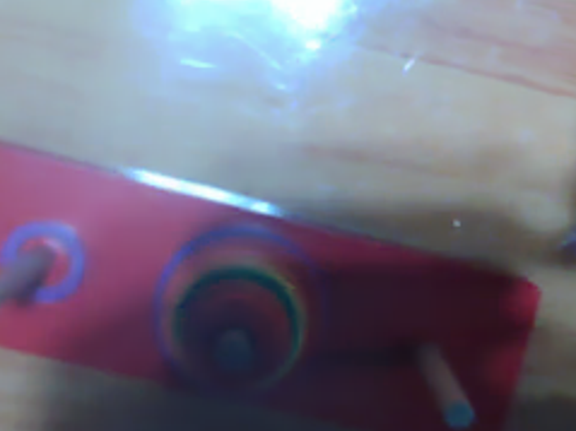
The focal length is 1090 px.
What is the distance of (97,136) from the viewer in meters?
0.33

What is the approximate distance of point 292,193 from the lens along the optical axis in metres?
0.34

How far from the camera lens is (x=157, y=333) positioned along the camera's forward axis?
33.7cm

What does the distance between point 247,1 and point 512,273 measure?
4.60 inches

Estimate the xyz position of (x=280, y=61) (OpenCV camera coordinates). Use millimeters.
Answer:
(-2, -46, 329)

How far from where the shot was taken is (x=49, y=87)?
32.9 centimetres

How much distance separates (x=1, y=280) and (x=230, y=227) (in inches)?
2.76

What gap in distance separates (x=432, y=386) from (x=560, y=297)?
1.95 inches

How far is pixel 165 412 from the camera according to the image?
0.34 m

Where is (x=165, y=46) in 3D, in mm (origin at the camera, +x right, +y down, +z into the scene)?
(-36, -50, 328)

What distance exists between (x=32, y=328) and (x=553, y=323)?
16.1cm

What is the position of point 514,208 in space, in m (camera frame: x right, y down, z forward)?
(0.071, -0.002, 0.336)

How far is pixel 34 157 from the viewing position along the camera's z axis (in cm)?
32.9

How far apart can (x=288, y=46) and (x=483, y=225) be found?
81 millimetres

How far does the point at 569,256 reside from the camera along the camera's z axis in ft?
1.11

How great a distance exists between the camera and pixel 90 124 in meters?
0.33

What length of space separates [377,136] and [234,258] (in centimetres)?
5.8

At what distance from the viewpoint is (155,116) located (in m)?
0.33
